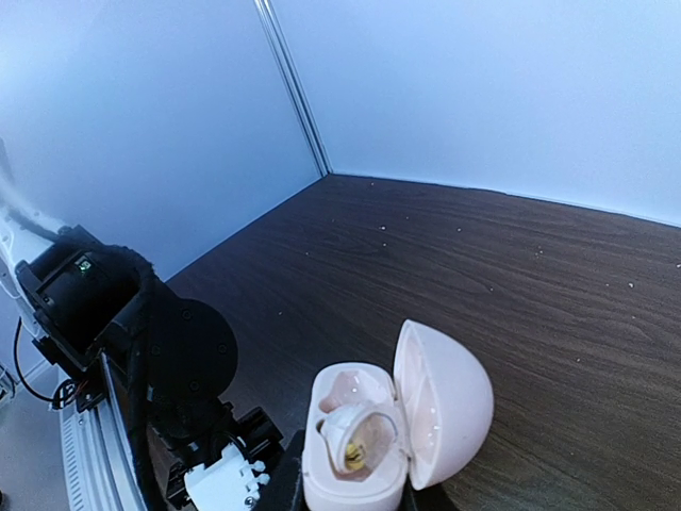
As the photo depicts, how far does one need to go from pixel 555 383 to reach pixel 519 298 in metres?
0.128

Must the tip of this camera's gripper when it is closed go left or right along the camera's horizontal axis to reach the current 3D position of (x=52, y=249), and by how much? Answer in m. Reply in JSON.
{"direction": "left", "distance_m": 0.208}

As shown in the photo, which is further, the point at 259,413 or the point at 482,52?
the point at 482,52

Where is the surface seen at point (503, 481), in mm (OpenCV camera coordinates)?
(42, 61, 76)

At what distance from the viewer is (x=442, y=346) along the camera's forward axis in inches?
3.09

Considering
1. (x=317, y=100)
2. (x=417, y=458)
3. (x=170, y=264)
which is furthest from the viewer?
(x=317, y=100)

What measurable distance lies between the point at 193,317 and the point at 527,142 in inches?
22.74

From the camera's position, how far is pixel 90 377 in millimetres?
492

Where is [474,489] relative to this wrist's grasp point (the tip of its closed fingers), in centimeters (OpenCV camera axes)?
(10.3, 13.7, 14.5)

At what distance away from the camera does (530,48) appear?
1.455ft

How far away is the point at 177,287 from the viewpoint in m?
0.697

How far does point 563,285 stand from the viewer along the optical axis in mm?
384

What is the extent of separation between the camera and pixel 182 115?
73.7 centimetres

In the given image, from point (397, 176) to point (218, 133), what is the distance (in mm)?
444

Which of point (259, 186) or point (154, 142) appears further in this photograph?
point (259, 186)

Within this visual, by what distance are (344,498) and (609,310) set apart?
39.9 cm

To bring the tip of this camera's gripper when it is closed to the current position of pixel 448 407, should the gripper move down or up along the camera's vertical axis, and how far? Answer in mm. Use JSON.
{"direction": "up", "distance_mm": 24}

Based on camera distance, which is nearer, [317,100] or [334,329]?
[334,329]

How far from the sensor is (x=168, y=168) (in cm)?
74.8

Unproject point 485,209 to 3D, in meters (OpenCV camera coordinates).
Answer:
(0.240, -0.075, 0.585)

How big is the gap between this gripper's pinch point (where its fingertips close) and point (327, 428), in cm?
2.6

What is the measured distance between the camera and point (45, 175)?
22.06 inches

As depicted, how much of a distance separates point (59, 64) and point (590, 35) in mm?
963

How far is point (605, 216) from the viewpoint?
45.5cm

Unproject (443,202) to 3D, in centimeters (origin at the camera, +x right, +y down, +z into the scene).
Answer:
(18.0, -9.3, 64.6)

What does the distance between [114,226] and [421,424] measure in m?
0.822

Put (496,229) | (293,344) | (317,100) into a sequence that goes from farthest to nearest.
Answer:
(317,100) > (496,229) > (293,344)
